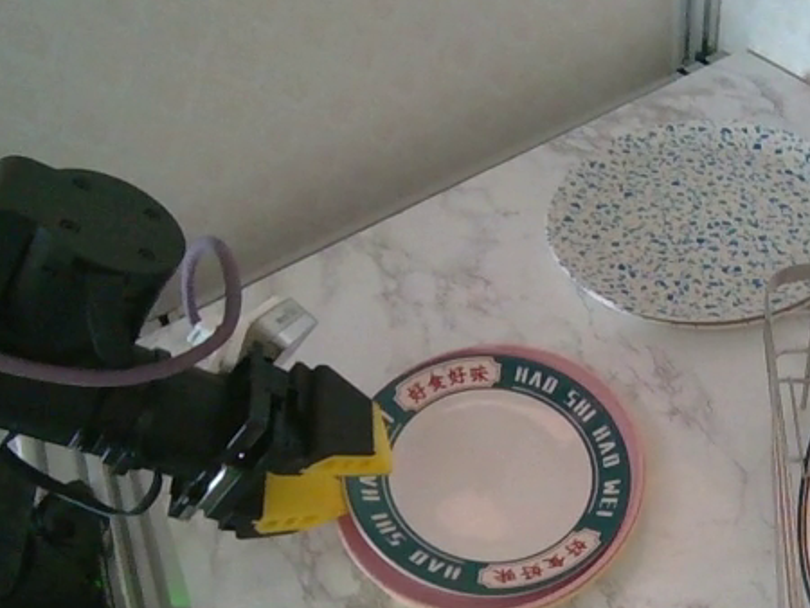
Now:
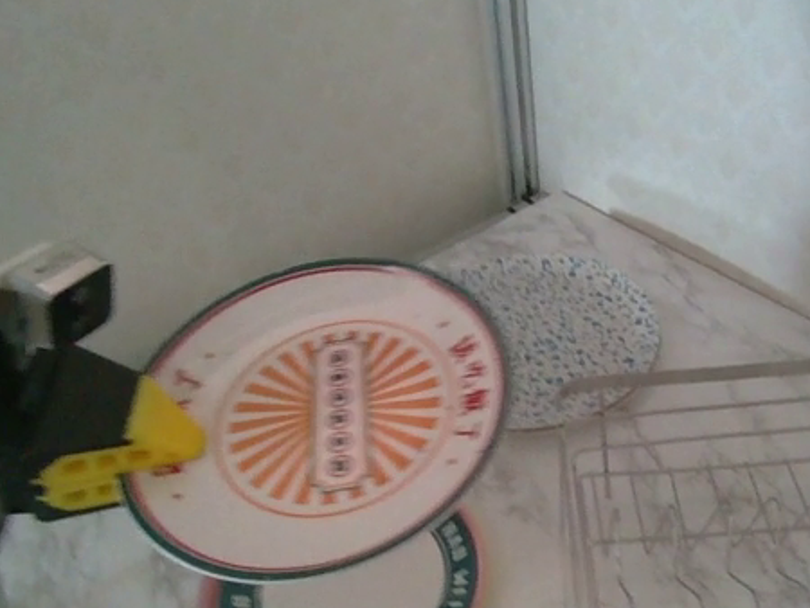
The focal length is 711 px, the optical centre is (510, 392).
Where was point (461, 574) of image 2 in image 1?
[612, 483]
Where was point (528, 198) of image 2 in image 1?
[703, 58]
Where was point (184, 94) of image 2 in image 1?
out of view
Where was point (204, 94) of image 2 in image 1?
out of view
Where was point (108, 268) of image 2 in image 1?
moved
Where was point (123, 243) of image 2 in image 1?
[264, 89]
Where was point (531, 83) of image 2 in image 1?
out of view
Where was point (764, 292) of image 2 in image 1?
out of view
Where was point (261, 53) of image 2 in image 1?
out of view
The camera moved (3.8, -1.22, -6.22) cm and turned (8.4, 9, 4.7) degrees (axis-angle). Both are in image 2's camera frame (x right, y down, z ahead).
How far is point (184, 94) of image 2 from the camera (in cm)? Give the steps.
Match in image 1: out of view, so can't triangulate
Depth ~ 63.8 cm
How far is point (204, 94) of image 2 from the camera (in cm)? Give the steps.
Match in image 1: out of view, so can't triangulate
Depth ~ 65.0 cm
